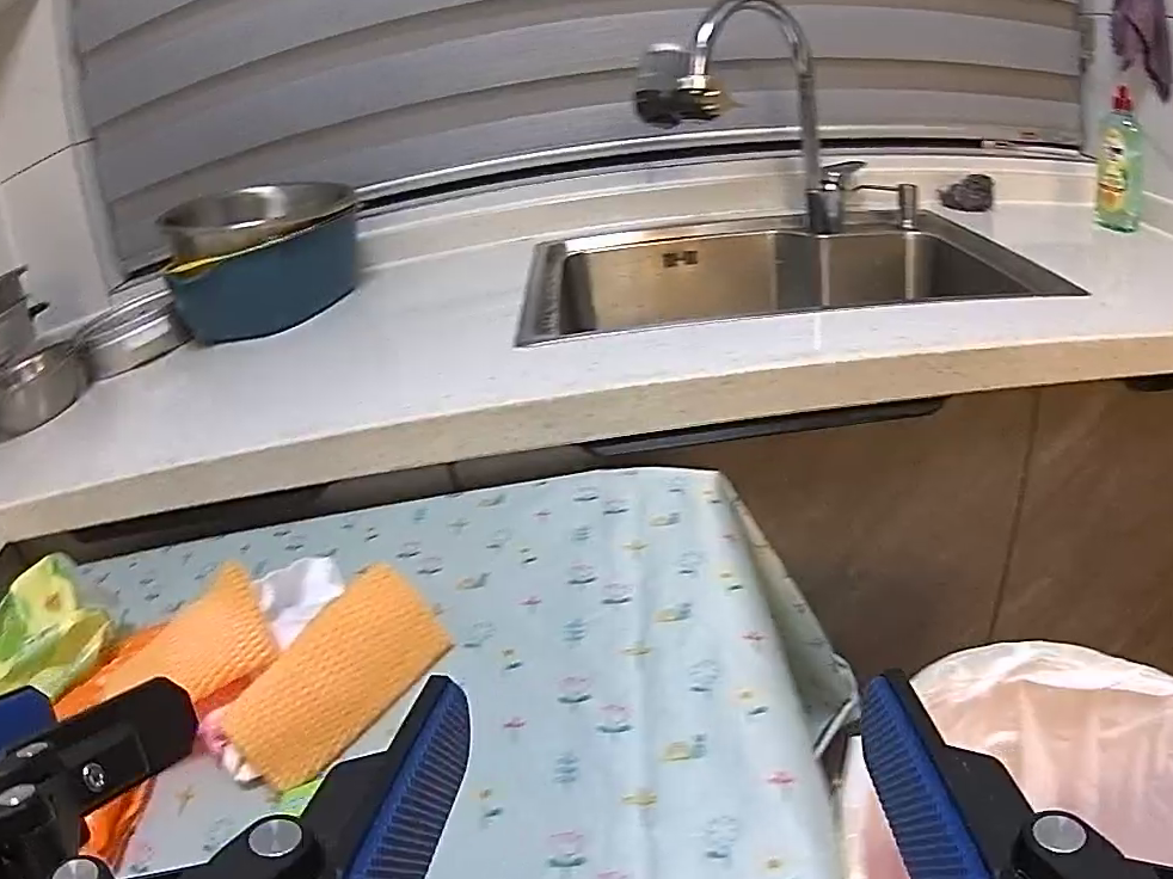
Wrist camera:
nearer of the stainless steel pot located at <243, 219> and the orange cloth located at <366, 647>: orange cloth
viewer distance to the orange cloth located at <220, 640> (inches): 13
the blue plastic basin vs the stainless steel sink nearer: blue plastic basin
